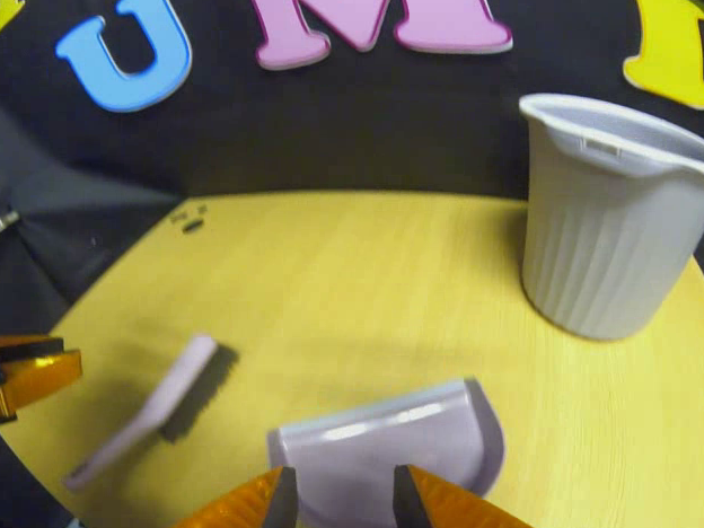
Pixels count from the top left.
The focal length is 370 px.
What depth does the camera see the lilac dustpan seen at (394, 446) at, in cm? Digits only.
28.5
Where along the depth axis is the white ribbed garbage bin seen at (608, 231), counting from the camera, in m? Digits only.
0.260
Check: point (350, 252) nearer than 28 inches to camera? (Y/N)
Y
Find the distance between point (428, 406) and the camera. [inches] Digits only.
12.2
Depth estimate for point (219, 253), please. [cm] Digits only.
61.2
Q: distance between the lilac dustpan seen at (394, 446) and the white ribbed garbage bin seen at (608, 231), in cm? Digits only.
29.4
